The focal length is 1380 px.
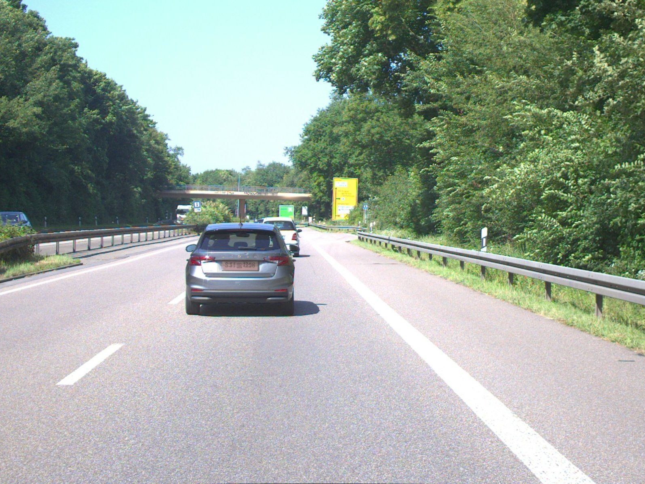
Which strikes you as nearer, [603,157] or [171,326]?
[171,326]

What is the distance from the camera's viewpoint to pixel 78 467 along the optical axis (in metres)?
8.39

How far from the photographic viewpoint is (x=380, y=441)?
958 centimetres

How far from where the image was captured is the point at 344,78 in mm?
55362

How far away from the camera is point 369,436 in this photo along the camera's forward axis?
31.9ft

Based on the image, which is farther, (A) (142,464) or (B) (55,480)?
(A) (142,464)

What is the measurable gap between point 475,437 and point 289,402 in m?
2.28

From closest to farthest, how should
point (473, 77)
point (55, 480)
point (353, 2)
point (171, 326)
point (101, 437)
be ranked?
point (55, 480), point (101, 437), point (171, 326), point (473, 77), point (353, 2)

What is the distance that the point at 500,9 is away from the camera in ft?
125

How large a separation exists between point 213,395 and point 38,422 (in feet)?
6.43

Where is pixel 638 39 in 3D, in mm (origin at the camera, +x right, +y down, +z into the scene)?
(4505, -2867, 19704)

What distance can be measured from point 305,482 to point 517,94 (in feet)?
94.3

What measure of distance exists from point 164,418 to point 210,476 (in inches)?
94.6

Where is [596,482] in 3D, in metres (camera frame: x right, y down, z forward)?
(1.59, 1.39, 8.03)

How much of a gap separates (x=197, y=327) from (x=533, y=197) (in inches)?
500

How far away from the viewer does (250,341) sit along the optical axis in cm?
1685

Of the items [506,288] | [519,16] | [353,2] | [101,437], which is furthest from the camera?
[353,2]

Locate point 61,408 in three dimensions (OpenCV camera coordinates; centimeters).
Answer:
(-208, 132, 1099)

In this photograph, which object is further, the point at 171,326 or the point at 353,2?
the point at 353,2

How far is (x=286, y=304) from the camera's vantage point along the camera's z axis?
2018 centimetres

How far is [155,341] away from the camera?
16848 mm

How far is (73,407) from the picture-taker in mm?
11166

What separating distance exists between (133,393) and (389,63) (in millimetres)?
40081
